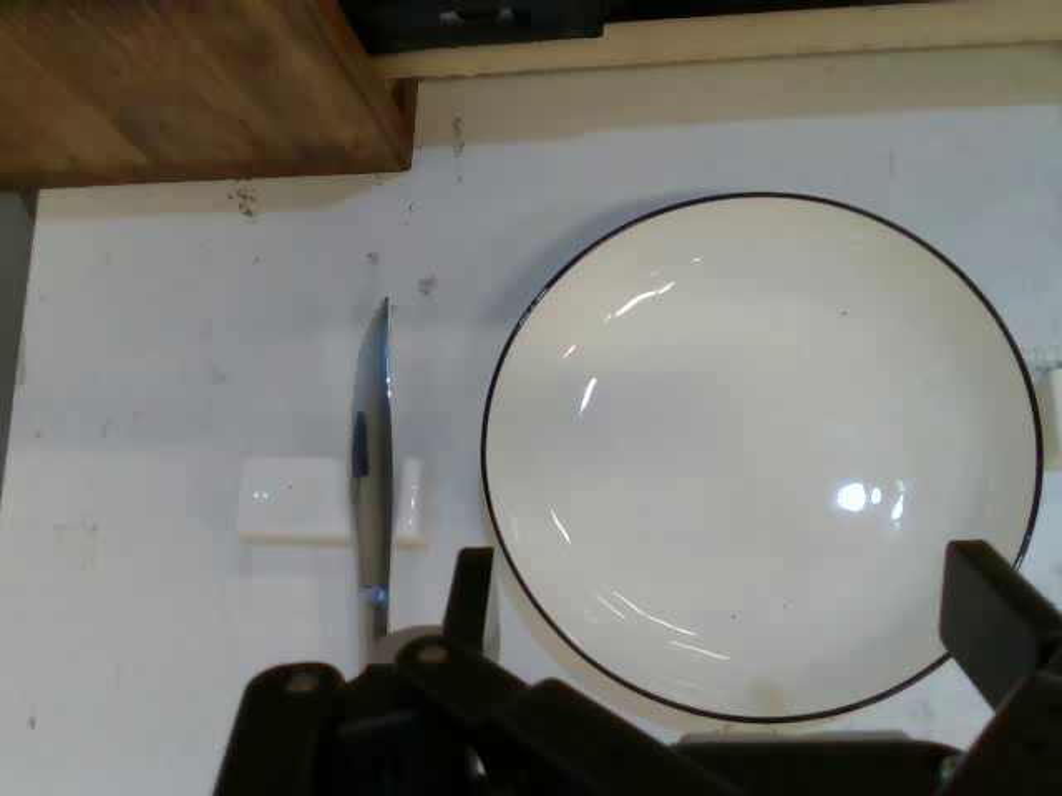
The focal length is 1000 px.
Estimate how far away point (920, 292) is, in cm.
35.2
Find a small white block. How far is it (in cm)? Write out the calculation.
Location: (299, 503)
Opposite edges: (240, 500), (349, 502)
Size in pixels = sqrt((349 - 240)^2 + (502 - 500)^2) = 109 px
Actual size ≈ 4.3 cm
Distance = focal length * actual size / size in pixels = 1000 * 4.3 / 109 = 39.4 cm
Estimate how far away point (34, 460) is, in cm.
42.1
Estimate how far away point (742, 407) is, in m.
0.369
